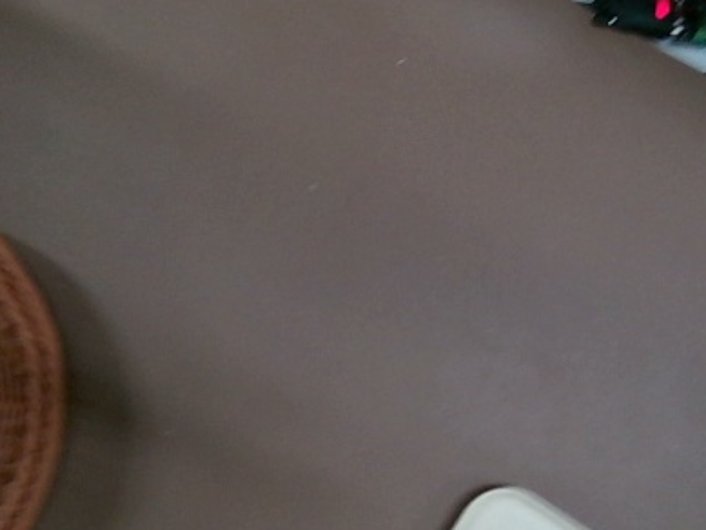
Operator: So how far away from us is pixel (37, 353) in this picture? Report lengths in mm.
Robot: ~446 millimeters
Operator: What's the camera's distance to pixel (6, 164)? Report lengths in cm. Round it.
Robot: ~51 centimeters
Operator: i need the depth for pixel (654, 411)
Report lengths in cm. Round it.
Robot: ~48 centimeters
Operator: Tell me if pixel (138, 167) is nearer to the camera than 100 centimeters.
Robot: yes
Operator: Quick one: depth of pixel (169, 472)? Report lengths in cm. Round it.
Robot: ~48 centimeters
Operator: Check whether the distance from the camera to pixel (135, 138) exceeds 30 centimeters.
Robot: yes
